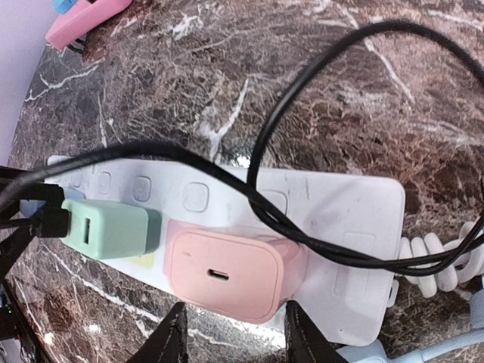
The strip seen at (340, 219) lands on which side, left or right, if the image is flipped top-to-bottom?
right
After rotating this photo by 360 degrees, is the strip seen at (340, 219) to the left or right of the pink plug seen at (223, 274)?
right
